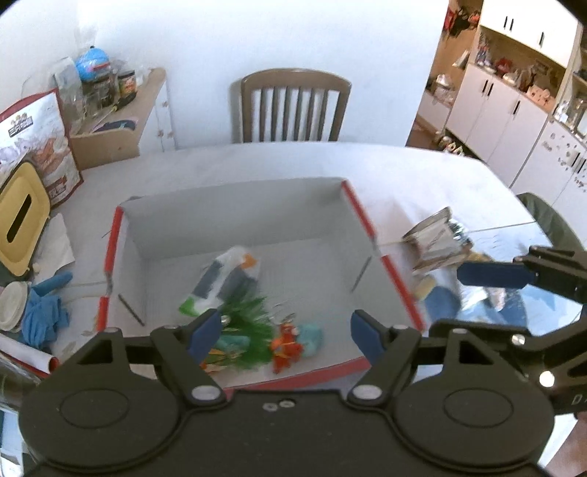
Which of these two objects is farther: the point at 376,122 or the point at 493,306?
the point at 376,122

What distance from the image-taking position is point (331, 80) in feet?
3.05

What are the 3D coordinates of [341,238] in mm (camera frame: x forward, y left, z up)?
(359, -71, 16)

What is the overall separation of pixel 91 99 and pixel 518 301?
120.8 cm

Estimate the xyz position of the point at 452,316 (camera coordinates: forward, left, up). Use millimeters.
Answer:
(342, -241, -97)

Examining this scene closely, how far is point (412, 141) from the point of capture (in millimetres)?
2310

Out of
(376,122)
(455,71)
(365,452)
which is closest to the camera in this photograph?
(365,452)

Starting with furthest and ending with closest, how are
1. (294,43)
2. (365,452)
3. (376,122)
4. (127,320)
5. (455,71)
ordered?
(455,71) > (376,122) > (294,43) > (127,320) > (365,452)

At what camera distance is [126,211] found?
27.8 centimetres

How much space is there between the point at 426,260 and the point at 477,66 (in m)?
2.63

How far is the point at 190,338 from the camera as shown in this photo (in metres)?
0.10

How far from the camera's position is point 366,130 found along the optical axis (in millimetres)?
1315

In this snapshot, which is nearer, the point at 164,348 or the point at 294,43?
the point at 164,348

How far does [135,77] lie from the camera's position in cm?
70.8

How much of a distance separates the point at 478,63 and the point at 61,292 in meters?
3.13

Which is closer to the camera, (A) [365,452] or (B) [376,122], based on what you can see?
(A) [365,452]

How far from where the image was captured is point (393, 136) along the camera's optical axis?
1380 mm

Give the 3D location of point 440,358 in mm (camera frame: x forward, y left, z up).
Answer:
(83, -55, -39)

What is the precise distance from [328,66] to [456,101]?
6.266 feet

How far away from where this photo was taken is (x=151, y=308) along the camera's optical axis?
308mm

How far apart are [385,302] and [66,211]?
1.826 feet

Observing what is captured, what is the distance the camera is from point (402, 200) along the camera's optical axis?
0.49 meters

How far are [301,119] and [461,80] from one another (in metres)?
2.18
